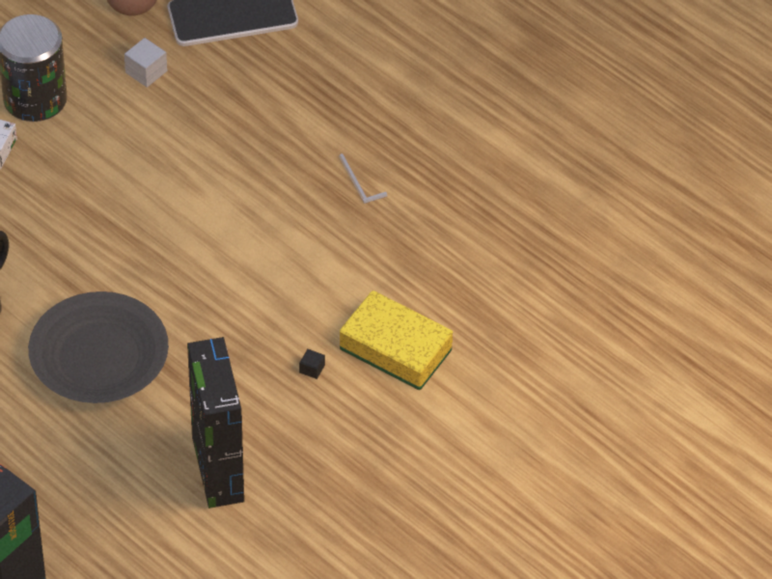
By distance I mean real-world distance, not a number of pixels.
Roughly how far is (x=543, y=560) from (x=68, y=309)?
23.68 inches

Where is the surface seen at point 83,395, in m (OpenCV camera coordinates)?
(-0.325, 0.114, 3.610)

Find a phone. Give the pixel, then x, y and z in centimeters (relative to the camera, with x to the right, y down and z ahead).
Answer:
[228,18], at (-18.6, -31.9, 396.0)

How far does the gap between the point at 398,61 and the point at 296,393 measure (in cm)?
49.6

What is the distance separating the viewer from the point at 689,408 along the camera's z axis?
142.91 inches

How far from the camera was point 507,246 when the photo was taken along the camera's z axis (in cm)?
376.5

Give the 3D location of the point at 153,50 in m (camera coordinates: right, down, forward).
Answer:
(-0.269, -0.277, 3.892)

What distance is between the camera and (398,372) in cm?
363.5

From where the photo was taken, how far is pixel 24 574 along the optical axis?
3.393m

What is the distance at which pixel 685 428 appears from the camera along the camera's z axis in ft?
11.854

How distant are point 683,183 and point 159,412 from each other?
0.669m

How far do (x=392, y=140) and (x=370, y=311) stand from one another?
0.915 feet

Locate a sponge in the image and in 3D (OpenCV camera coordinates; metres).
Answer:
(396,340), at (0.011, 0.055, 3.637)

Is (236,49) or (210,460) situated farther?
(236,49)

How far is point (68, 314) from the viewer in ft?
12.069

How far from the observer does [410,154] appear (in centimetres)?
384.6

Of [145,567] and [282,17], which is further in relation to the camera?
[282,17]

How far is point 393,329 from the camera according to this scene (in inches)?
143.53
